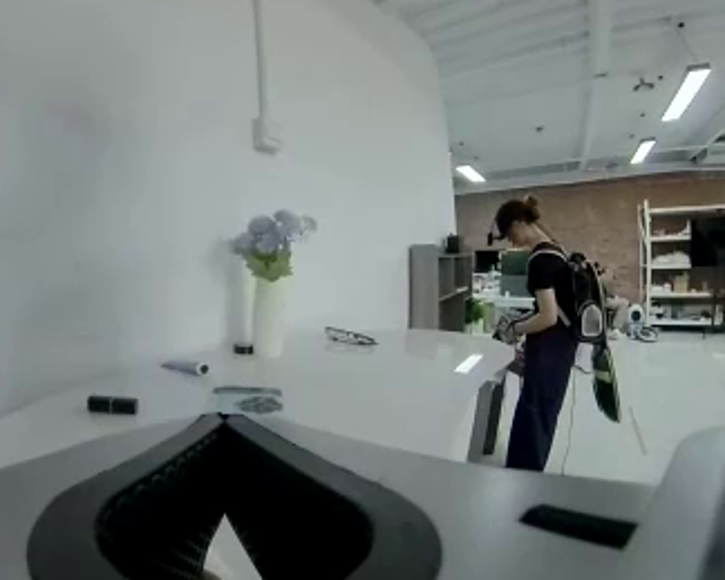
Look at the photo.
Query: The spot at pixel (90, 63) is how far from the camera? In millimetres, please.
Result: Somewhere near 373 millimetres.
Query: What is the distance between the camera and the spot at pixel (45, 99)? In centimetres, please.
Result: That's 31.7 centimetres.
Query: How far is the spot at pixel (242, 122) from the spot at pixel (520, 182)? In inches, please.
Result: It's about 172.9 inches.
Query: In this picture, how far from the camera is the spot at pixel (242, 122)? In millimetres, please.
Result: 693 millimetres or so.
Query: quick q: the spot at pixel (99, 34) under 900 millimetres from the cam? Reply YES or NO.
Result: YES
